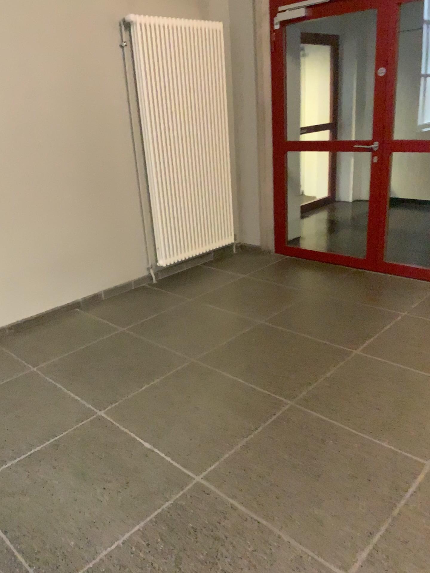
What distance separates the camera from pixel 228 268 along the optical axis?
4508 millimetres

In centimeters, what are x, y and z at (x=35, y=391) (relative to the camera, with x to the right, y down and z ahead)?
(-100, 63, 269)

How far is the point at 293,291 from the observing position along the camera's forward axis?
3875 mm

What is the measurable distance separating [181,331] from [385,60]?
99.8 inches

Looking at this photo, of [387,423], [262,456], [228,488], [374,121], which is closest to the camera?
[228,488]

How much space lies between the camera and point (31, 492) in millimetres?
1968

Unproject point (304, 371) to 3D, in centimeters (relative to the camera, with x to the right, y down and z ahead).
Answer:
(52, 52, 272)

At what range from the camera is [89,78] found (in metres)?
3.55

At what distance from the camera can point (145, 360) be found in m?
2.97

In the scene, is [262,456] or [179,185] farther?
[179,185]

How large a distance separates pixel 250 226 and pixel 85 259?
182 cm

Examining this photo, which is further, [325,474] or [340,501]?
[325,474]

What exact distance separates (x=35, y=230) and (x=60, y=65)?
118 cm

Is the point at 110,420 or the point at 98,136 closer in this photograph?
the point at 110,420

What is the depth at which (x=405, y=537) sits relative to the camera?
1.66 meters

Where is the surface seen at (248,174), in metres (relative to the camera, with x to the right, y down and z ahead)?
(0.34, -1.04, 4.71)

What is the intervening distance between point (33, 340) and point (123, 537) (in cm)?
191

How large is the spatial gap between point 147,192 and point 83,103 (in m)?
0.85

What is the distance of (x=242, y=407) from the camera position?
2441 millimetres

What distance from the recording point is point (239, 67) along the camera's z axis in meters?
4.43

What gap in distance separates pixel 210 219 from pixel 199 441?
276 cm

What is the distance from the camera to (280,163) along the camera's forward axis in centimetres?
465

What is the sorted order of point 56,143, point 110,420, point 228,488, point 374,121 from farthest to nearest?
point 374,121, point 56,143, point 110,420, point 228,488
